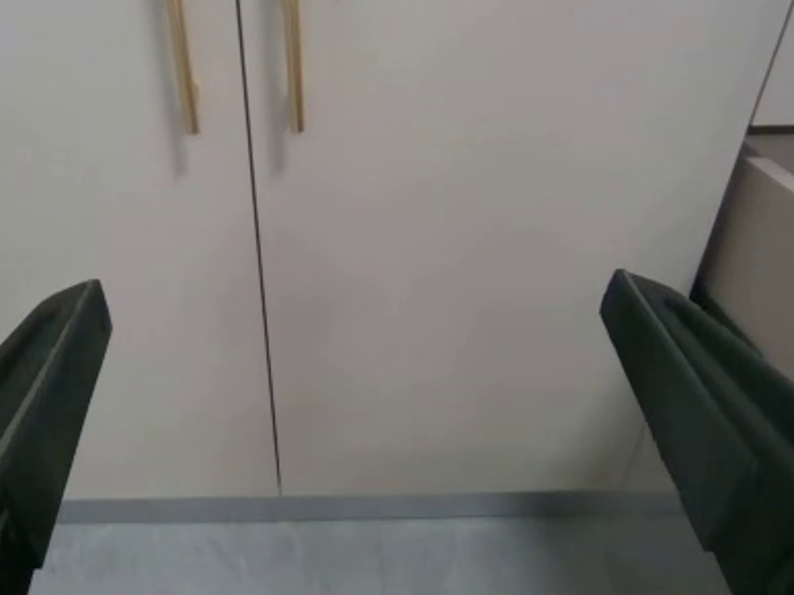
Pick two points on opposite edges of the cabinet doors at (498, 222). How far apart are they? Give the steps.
Physical size ~ 41.2 cm
Endpoints: (261, 222), (710, 222)
Apparent size = 710 - 261 = 449 px
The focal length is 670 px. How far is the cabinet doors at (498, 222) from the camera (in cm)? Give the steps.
Depth = focal length * physical size / apparent size = 670 * 41.2 / 449 = 61.5 cm
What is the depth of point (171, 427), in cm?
74.9
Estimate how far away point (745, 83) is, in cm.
53.3
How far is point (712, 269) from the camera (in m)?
0.643
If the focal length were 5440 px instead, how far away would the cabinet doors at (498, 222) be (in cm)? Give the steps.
Depth = focal length * physical size / apparent size = 5440 * 41.2 / 449 = 499.2 cm
